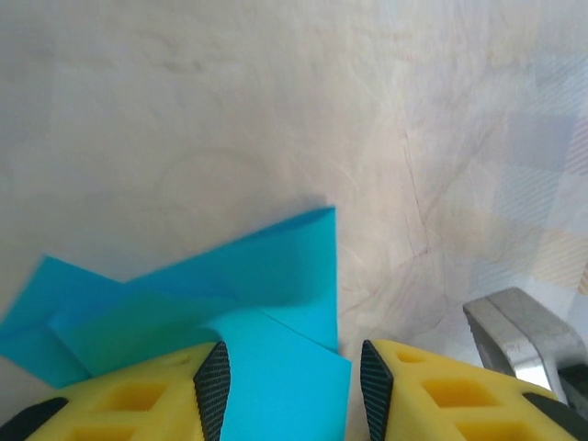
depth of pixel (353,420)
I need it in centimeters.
15.5 cm
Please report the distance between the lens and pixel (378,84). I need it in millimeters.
106 mm
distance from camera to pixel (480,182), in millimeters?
176 mm
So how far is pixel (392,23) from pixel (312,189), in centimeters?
5.4 cm
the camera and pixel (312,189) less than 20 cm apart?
yes
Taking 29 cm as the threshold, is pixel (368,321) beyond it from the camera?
no
